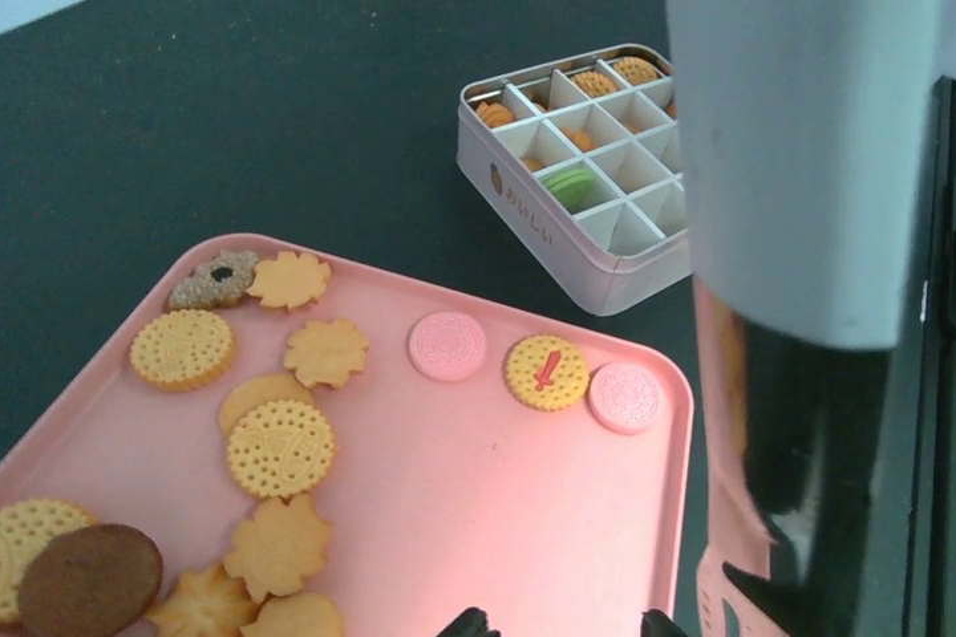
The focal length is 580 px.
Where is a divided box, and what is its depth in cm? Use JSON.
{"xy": [570, 151], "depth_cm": 38.2}
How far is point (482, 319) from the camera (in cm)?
34.8
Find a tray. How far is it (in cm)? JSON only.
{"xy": [499, 507], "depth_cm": 28.7}
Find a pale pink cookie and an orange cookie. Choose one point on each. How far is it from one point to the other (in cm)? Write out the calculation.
Pale pink cookie: at (449, 335), depth ≈ 33.2 cm
Orange cookie: at (292, 275), depth ≈ 32.8 cm
Difference across the image ≈ 9.5 cm
Depth difference = 33.2 − 32.8 = 0.4 cm
Straight-line distance = √(difference across the image² + depth difference²) = √(9.5² + 0.4²) = 9.5 cm
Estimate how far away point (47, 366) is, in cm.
28.8
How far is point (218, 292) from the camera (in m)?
0.316
